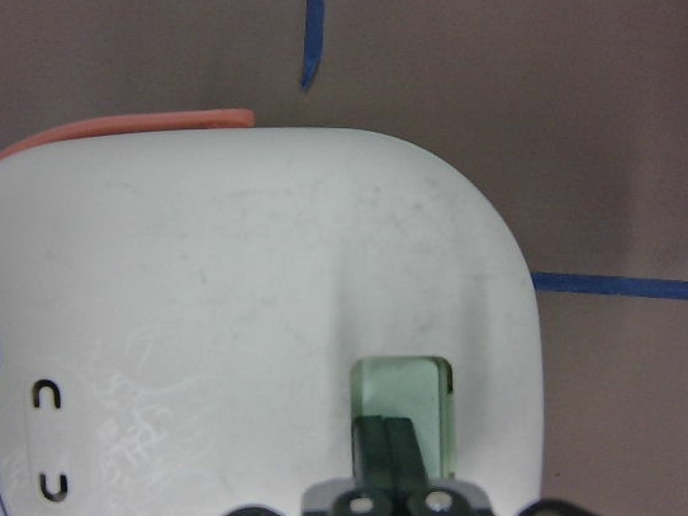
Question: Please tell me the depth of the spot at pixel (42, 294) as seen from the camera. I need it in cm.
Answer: Estimated at 17.8 cm.

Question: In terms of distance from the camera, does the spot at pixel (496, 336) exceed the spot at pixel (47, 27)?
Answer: No

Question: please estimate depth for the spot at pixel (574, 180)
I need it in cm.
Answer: Roughly 31.6 cm from the viewpoint.

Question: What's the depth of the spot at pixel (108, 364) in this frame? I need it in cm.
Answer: I'd estimate 17.9 cm.

